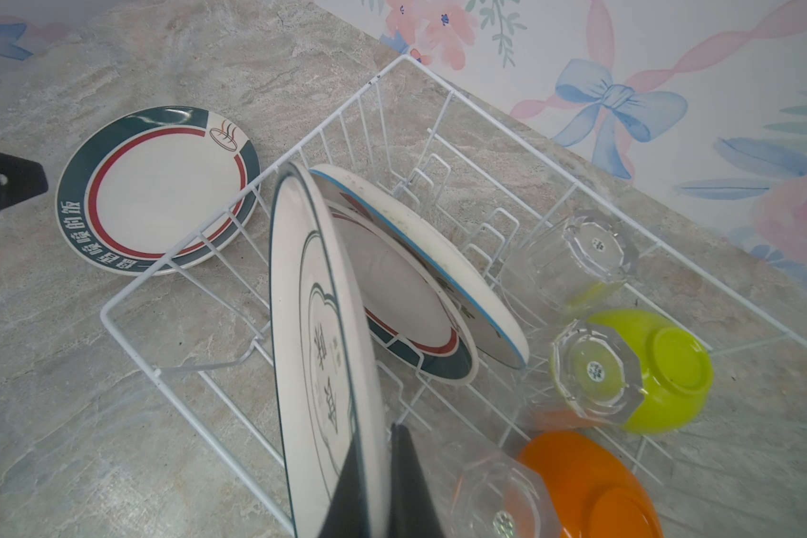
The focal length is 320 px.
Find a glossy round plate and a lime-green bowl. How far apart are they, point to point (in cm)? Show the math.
Glossy round plate: pixel (161, 168), depth ≈ 36.6 cm
Lime-green bowl: pixel (677, 374), depth ≈ 26.6 cm
Difference in the image plane ≈ 53.2 cm
Depth difference = 36.6 − 26.6 = 10.0 cm
Distance = √(difference in the image plane² + depth difference²) = √(53.2² + 10.0²) = 54.1 cm
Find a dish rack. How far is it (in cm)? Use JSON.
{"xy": [741, 477], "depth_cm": 32.3}
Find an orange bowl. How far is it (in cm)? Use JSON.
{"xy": [605, 508], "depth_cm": 22.6}
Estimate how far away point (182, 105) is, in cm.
41.1
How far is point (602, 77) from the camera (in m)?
0.390
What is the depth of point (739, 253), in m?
0.423
